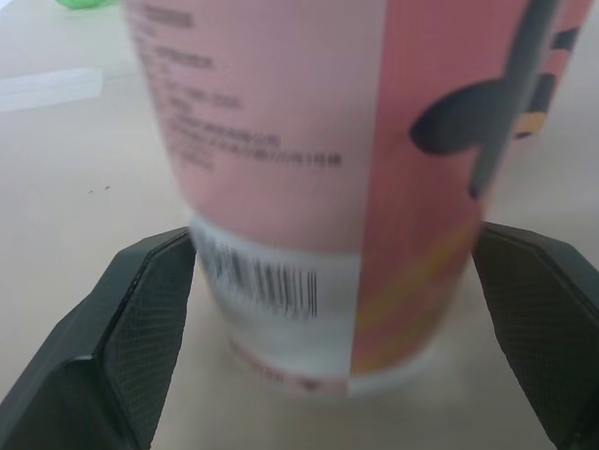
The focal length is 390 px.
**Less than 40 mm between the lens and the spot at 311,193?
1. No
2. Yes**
1

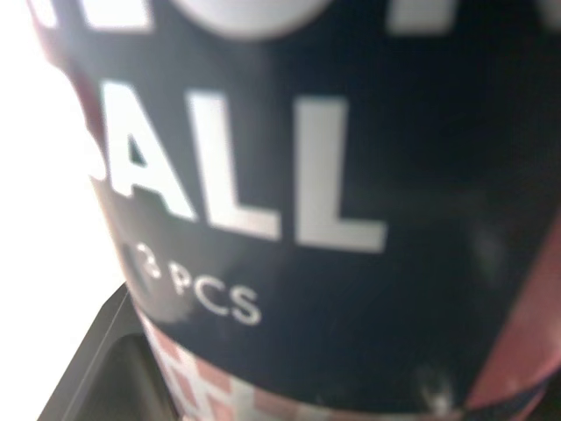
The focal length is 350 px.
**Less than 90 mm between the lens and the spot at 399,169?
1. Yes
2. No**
1

